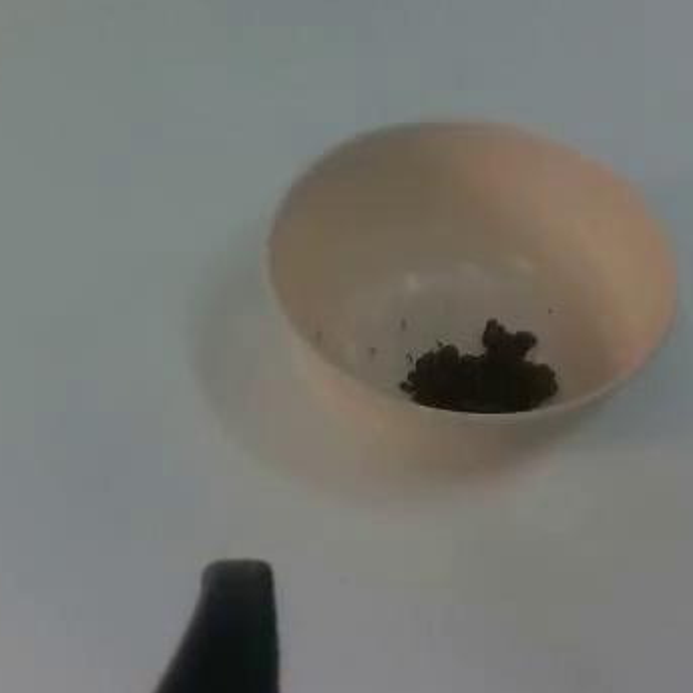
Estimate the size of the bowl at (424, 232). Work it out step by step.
True size ≈ 14.2 cm
Edges: (294, 349), (645, 208)
Size in pixels = sqrt((645 - 294)^2 + (349 - 208)^2) = 378 px
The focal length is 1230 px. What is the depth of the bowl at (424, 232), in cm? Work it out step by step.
Depth = focal length * true size / size in pixels = 1230 * 14.2 / 378 = 46.2 cm
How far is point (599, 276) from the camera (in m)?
0.483
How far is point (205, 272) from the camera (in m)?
0.533
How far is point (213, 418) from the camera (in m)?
0.483
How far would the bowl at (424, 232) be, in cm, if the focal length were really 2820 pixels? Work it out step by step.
Depth = focal length * true size / size in pixels = 2820 * 14.2 / 378 = 105.9 cm
